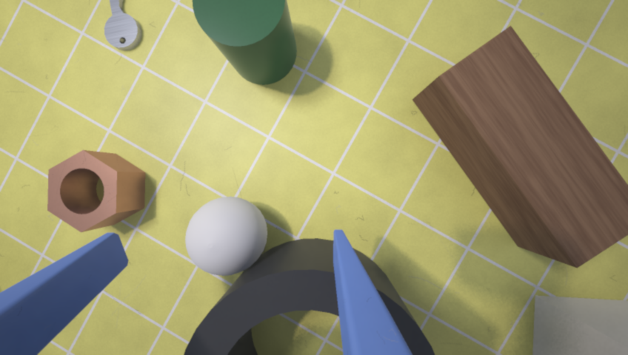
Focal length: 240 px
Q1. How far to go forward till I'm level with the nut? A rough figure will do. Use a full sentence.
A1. The gripper's remaining advance to be level with the nut is 2 in.

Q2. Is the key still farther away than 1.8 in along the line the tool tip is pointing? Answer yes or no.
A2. Yes

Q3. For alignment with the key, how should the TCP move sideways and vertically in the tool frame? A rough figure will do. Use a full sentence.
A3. Aiming the tool tip at the key without moving forward requires 3 in to the left and 4 in up.

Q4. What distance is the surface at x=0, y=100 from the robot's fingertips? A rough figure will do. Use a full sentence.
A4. The separation between the fingertips and the surface at x=0, y=100 measures 7 in.

